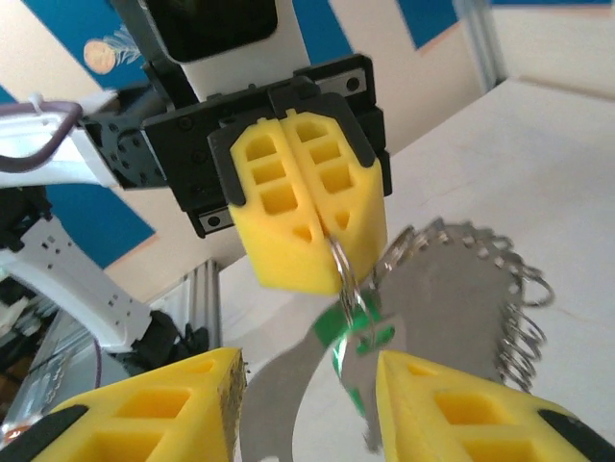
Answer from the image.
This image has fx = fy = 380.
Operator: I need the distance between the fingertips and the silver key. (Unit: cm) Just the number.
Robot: 2.3
